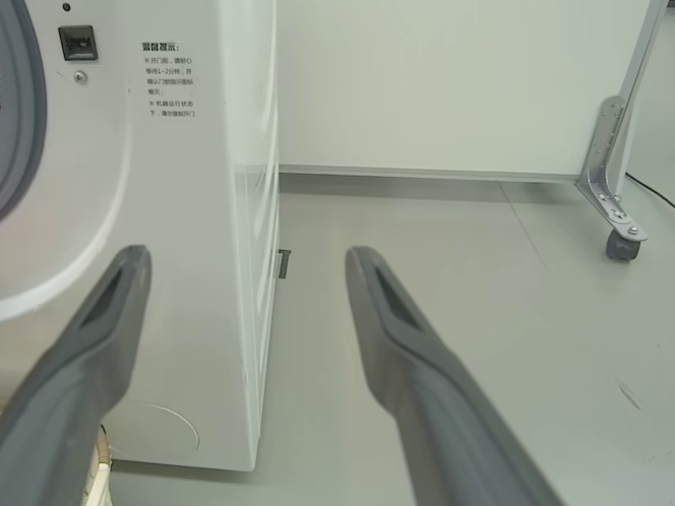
Question: Which is more close to camera, pixel <500, 170> or pixel <174, 330>?
Answer: The nearer one is pixel <174, 330>.

Question: From this vantage point, how far off is pixel <53, 18>?
Answer: Estimated at 0.244 m.

Question: Range to pixel <199, 393>?
Answer: That's 0.402 m.

Question: Determine whether pixel <581, 139> or pixel <488, 476> is closer to the camera.
Answer: That would be pixel <488, 476>.

Question: Does pixel <627, 176> lie beyond 2 m of the camera?
Answer: No

